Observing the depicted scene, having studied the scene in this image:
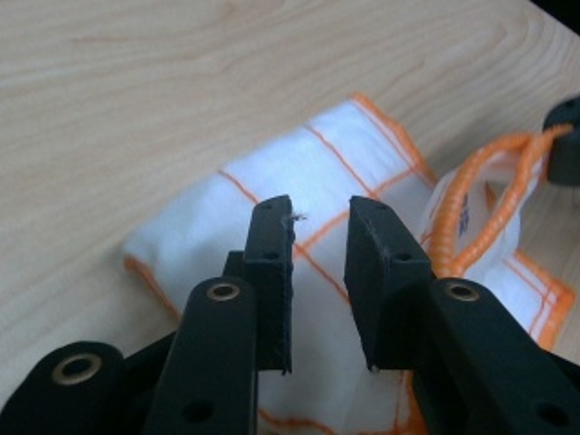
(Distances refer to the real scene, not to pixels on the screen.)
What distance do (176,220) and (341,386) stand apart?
0.233 feet

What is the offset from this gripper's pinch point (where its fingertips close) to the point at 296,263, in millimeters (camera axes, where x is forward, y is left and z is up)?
(16, 5, -8)

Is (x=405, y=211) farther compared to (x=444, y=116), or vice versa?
(x=444, y=116)

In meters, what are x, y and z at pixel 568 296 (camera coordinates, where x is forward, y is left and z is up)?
(0.177, -0.124, -0.035)

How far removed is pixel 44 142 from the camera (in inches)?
5.92

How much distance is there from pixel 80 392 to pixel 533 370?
0.205 ft

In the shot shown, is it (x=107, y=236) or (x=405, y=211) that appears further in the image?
(x=405, y=211)

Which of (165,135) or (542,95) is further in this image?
(542,95)

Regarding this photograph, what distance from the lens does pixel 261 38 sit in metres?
0.228

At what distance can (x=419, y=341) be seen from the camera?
76 mm

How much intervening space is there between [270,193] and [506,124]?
0.639ft

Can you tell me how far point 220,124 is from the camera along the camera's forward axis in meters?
0.182

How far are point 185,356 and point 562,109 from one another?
14.3cm

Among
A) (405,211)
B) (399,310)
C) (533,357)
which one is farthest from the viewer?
(405,211)

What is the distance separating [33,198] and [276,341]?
11.1cm

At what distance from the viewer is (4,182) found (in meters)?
0.137

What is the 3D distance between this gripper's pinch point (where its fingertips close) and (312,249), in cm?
2.1

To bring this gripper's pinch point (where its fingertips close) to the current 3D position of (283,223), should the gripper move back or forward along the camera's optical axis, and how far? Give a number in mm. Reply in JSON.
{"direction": "back", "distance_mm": 25}

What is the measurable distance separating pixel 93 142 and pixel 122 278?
0.061 m

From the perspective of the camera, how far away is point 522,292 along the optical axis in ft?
0.557

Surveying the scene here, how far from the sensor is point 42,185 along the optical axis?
14.1 cm

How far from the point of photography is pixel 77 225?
137 mm

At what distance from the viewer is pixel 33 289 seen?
122mm

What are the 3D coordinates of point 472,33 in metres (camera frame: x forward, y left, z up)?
(0.315, -0.145, 0.147)

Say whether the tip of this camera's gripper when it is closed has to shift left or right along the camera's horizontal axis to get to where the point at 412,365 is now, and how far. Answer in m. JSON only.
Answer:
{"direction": "right", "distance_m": 0.017}

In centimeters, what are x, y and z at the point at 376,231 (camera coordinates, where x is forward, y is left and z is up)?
(8.6, -1.9, -0.3)

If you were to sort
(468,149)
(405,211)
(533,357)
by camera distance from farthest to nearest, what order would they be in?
1. (468,149)
2. (405,211)
3. (533,357)
